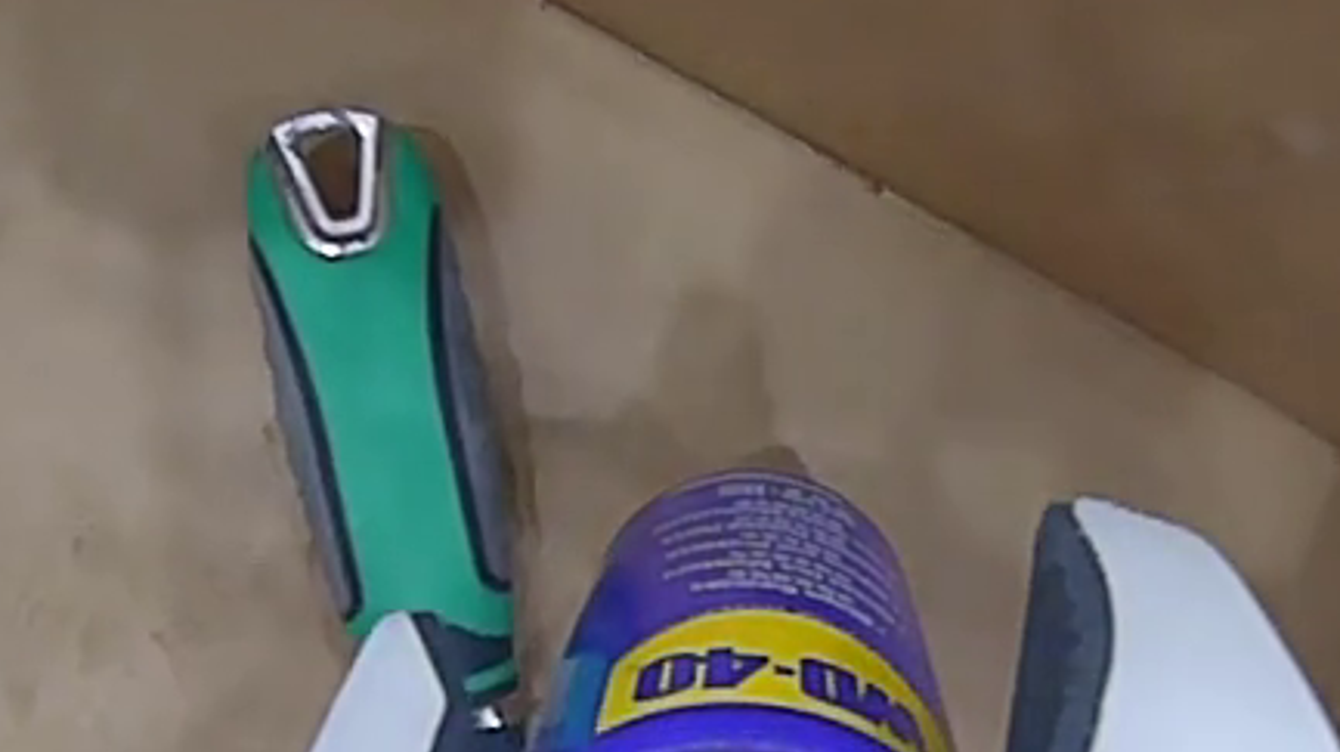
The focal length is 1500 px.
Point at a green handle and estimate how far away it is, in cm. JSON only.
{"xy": [366, 338], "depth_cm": 21.3}
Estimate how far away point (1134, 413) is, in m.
0.25
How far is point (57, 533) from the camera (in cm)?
22.9
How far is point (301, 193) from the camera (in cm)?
20.9
